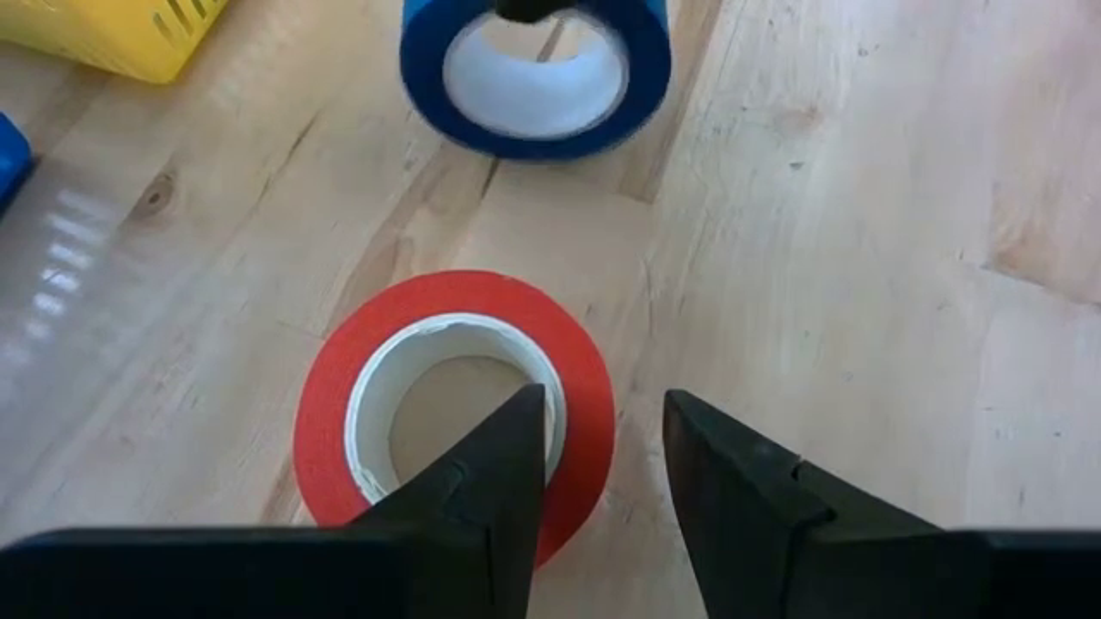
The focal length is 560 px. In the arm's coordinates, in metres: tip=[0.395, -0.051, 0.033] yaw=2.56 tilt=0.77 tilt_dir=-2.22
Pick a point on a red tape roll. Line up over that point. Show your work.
Red tape roll: pixel (460, 293)
Spot straight below the gripper: (606, 411)
Error right in the image ≈ -0.030 m
Error up in the image ≈ 0.024 m
Image right, in the arm's axes = (cos(yaw), sin(yaw)) = (cos(2.56), sin(2.56)) = (-0.836, 0.549)
Image up, in the arm's axes = (-sin(yaw), cos(yaw)) = (-0.549, -0.836)
Move = error right × image right + error up × image up = -0.030 × (-0.836, 0.549) + 0.024 × (-0.549, -0.836) = (0.012, -0.037) m
Goal = tip + move = (0.395, -0.051) + (0.012, -0.037) = (0.407, -0.088) m
Length of the move = √(0.012² + (-0.037)²) = 0.039 m
Lined up already (within 0.02 m)? 0.039 ≥ 0.02, so no
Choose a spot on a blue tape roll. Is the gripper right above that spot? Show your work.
Blue tape roll: pixel (441, 35)
Spot straight below the gripper: (606, 411)
Error right in the image ≈ -0.034 m
Error up in the image ≈ 0.071 m
Image right, in the arm's axes = (cos(yaw), sin(yaw)) = (cos(2.56), sin(2.56)) = (-0.836, 0.549)
Image up, in the arm's axes = (-sin(yaw), cos(yaw)) = (-0.549, -0.836)
Move = error right × image right + error up × image up = -0.034 × (-0.836, 0.549) + 0.071 × (-0.549, -0.836) = (-0.011, -0.078) m
Goal = tip + move = (0.395, -0.051) + (-0.011, -0.078) = (0.384, -0.129) m
Length of the move = √((-0.011)² + (-0.078)²) = 0.079 m
Lined up (within 0.02 m)? 0.079 ≥ 0.02, so no
